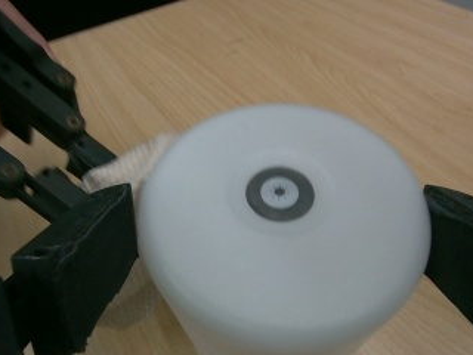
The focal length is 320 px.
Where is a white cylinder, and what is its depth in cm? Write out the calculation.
Position in the image: (284, 219)
Edges: (139, 230), (429, 230)
Size in pixels = 429 - 139 = 290 px
True size ≈ 7.1 cm
Distance from the camera = focal length · true size / size in pixels = 320 · 7.1 / 290 = 7.8 cm
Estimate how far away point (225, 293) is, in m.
0.076
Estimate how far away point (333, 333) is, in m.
0.071
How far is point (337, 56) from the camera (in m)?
0.357
